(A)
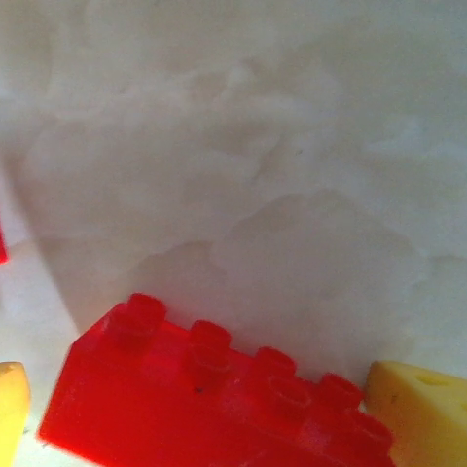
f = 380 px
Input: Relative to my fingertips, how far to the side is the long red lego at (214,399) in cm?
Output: 0.3 cm to the right
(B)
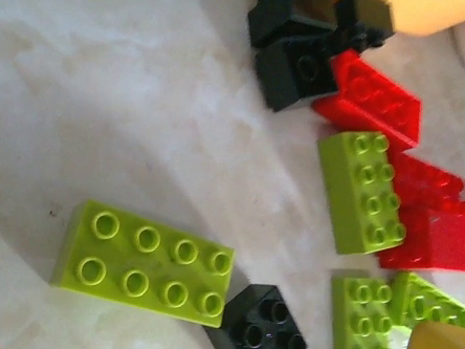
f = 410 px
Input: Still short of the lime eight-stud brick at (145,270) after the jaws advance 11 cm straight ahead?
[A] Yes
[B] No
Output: [B]
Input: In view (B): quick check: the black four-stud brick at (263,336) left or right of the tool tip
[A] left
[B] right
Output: [B]
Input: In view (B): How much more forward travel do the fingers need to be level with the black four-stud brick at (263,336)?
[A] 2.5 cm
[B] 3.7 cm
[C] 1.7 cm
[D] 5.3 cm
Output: [D]
